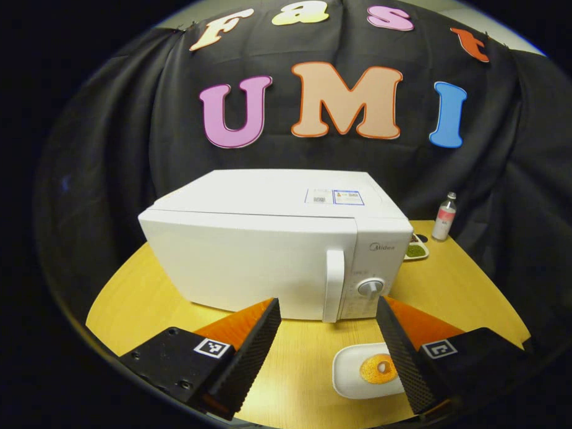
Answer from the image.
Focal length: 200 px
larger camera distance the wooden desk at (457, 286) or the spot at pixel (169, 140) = The spot at pixel (169, 140)
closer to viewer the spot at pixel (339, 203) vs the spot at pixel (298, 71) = The spot at pixel (339, 203)
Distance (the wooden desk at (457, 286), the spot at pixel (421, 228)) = 29.7 cm
